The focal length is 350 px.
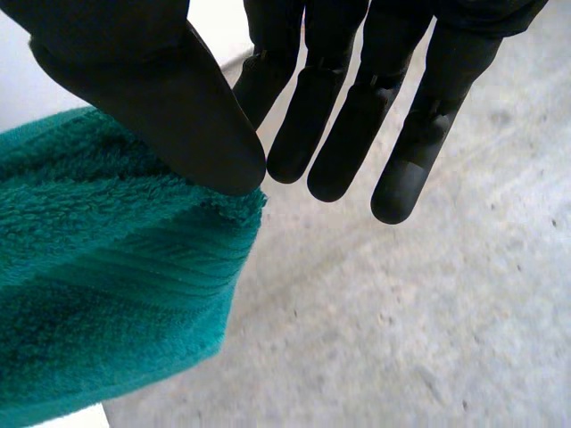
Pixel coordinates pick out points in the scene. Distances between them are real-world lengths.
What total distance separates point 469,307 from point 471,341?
63 mm

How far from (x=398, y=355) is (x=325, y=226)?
288mm

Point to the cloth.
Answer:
(98, 267)

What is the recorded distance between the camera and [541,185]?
729mm

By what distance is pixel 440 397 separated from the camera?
2.043ft

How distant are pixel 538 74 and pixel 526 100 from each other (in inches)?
3.16

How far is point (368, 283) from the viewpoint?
708 millimetres

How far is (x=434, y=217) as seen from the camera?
73.6 cm

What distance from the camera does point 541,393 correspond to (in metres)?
0.60

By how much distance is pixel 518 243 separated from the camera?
69.5 cm

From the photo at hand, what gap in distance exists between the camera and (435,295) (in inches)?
26.88

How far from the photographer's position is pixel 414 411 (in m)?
0.62

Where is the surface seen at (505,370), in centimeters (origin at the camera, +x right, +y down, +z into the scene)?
(40.0, 28.6, 62.3)

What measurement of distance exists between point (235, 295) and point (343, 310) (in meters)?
0.23

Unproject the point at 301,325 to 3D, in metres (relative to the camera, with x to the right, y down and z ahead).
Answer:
(0.037, 0.229, 0.699)
